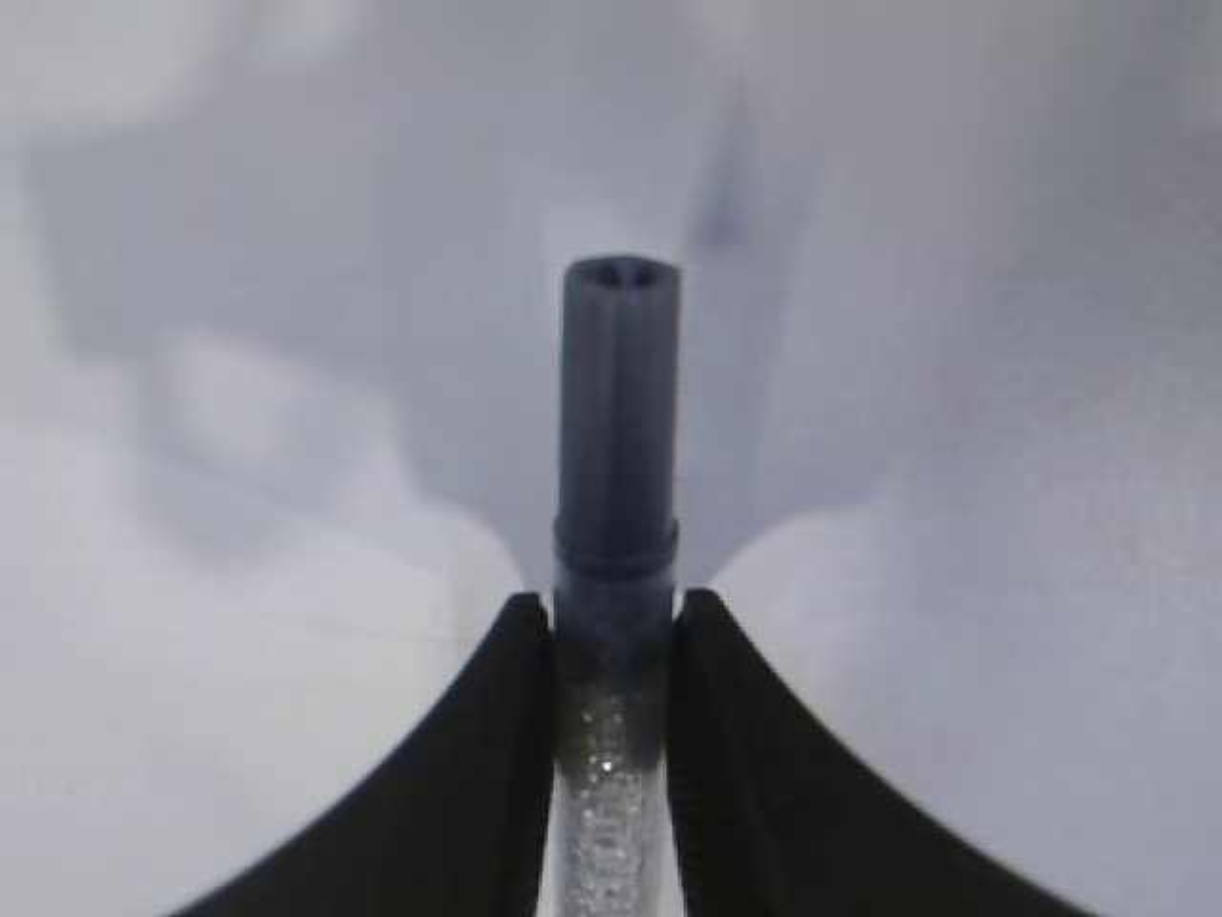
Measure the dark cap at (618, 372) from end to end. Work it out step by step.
Actual size ~ 3.5 cm
Edge pixels: (615, 578), (620, 257)
Apparent size = sqrt((620 - 615)**2 + (578 - 257)**2) = 321 px
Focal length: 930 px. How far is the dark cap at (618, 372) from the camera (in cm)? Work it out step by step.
Distance from the camera = focal length * actual size / apparent size = 930 * 3.5 / 321 = 10.1 cm
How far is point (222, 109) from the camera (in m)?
0.108
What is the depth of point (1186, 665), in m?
0.139
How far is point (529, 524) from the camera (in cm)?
13.1
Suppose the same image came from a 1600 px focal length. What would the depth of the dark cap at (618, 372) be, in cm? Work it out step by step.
Distance from the camera = focal length * actual size / apparent size = 1600 * 3.5 / 321 = 17.4 cm
